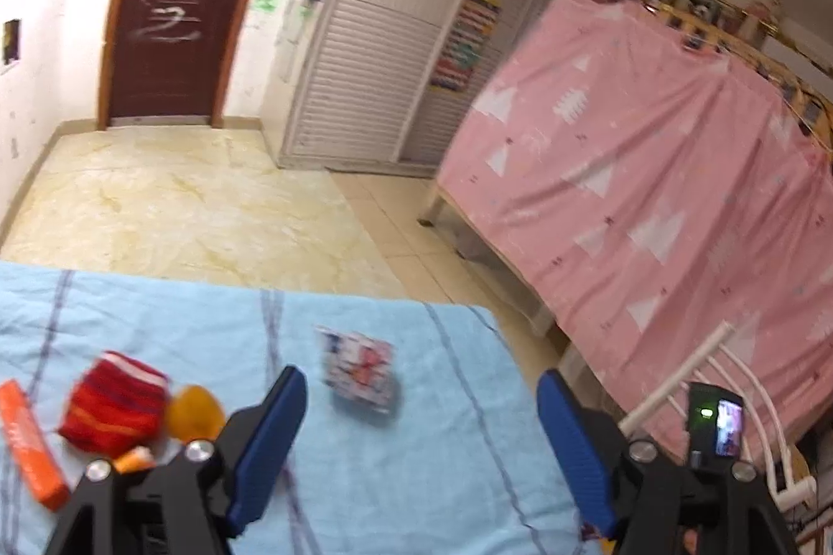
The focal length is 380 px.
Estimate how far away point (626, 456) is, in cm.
6.8
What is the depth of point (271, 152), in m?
2.096
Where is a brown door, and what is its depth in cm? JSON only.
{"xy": [178, 0], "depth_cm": 144.5}
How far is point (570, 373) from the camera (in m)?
1.426
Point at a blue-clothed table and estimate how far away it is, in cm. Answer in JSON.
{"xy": [415, 542], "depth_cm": 21.4}
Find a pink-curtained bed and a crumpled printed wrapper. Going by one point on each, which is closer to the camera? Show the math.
Pink-curtained bed: pixel (652, 163), depth ≈ 122.6 cm
Crumpled printed wrapper: pixel (359, 377), depth ≈ 27.1 cm
Compare the depths: 27.1 < 122.6
Answer: crumpled printed wrapper
